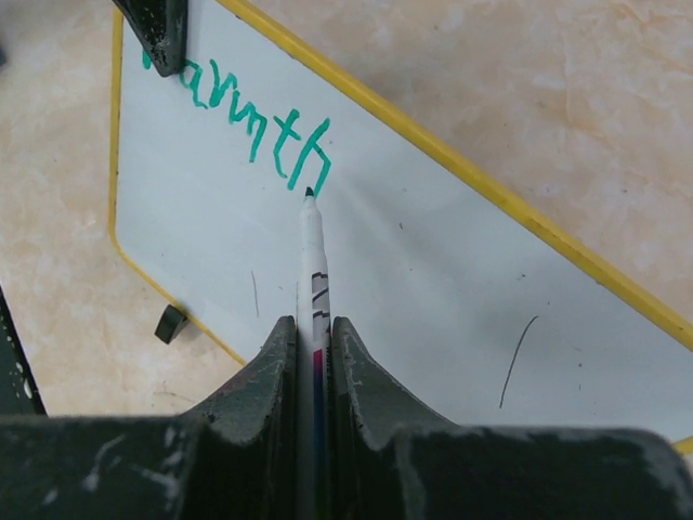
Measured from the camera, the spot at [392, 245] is 8.0 inches away.
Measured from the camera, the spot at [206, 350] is 13.6 inches away.
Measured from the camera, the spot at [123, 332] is 13.7 inches away.
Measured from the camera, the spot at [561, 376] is 7.7 inches away.
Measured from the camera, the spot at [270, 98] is 7.6 inches away.
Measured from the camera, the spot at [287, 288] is 10.1 inches away.
